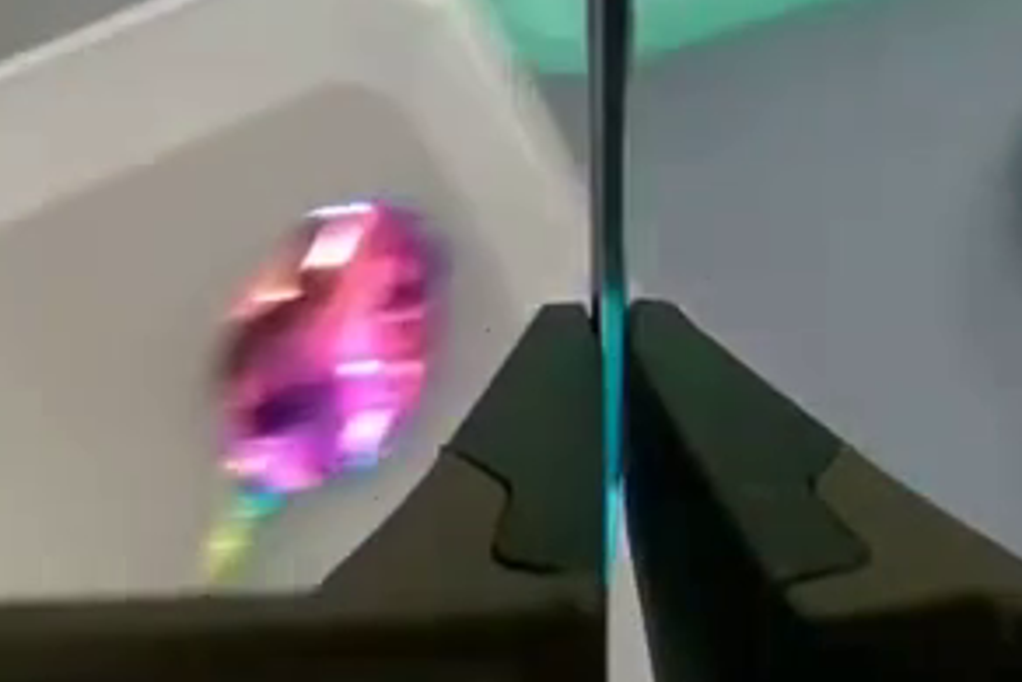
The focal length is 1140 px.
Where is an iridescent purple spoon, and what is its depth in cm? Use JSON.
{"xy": [337, 313], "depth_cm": 24.6}
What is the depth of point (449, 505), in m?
0.068
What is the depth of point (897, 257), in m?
0.281
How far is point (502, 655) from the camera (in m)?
0.035
